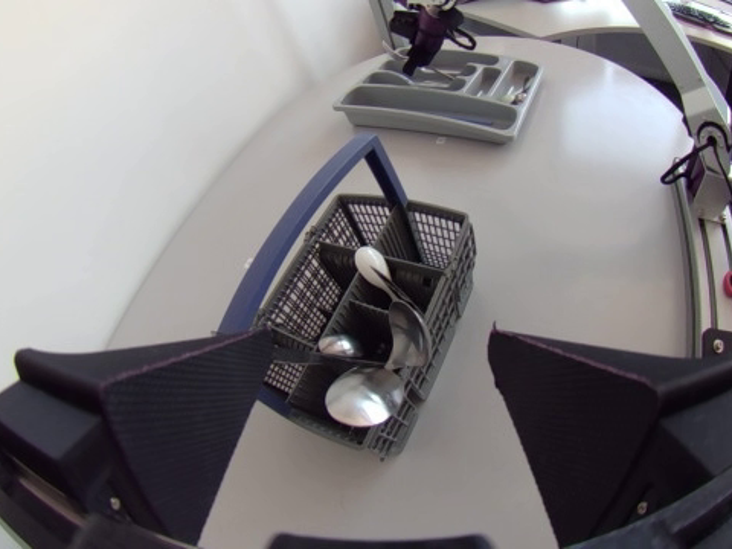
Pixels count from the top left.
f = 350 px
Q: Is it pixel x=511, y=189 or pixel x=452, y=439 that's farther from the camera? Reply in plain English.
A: That's pixel x=511, y=189.
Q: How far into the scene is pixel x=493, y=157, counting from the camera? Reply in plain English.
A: Roughly 489 mm from the viewpoint.
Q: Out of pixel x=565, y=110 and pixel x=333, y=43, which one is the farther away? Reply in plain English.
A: pixel x=333, y=43
